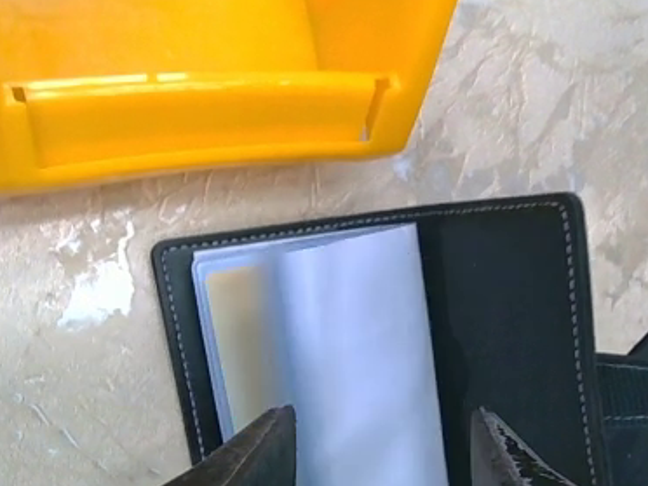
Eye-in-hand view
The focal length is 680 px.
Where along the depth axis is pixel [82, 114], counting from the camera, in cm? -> Roughly 16.6 cm.
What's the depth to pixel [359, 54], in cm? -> Roughly 21.1 cm.
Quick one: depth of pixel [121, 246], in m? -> Roughly 0.210 m.
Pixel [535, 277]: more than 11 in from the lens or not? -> No.
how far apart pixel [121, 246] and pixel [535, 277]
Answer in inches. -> Roughly 4.7 in.
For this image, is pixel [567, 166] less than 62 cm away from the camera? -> Yes.
